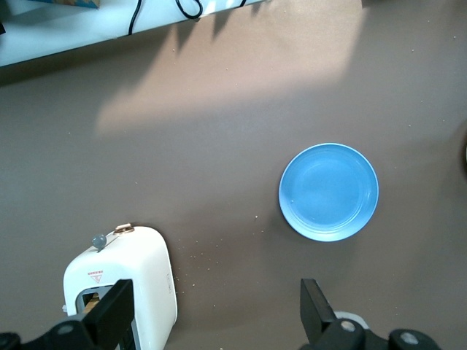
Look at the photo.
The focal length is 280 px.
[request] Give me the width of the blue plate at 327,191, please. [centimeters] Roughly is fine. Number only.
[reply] 20
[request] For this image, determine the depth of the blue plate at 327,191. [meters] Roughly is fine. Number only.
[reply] 0.58
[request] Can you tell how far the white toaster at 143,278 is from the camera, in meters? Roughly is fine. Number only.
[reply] 0.44
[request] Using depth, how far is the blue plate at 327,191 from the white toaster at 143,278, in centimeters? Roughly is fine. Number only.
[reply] 38
